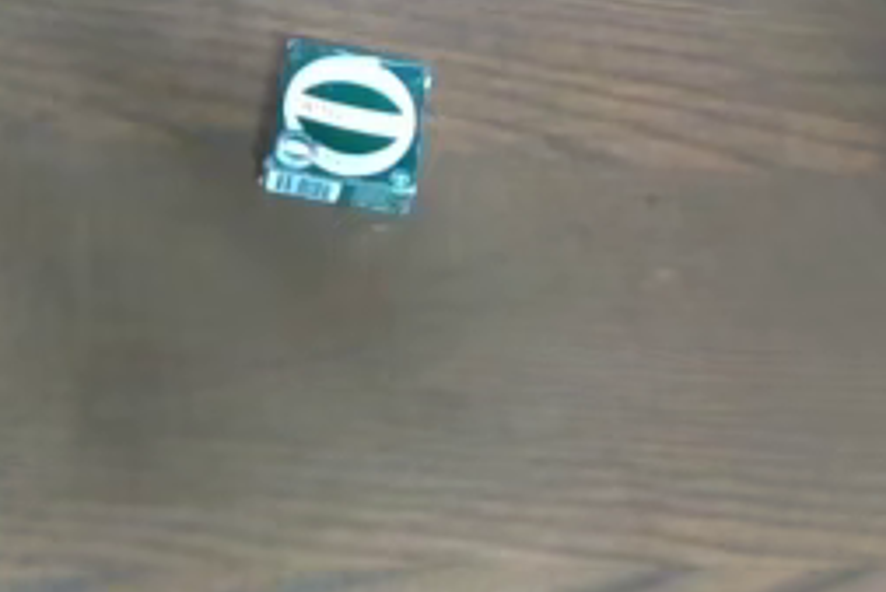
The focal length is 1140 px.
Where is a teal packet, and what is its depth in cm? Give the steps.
Position in the image: (341, 159)
Edge pixels: (335, 205), (361, 50)
Size in the image = √((361 - 335)² + (205 - 50)²) = 157 px
Real size ≈ 6.9 cm
Depth = focal length × real size / size in the image = 1140 × 6.9 / 157 = 50.1 cm
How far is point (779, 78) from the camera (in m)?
0.548
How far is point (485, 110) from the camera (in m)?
0.520
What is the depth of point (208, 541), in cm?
44.0
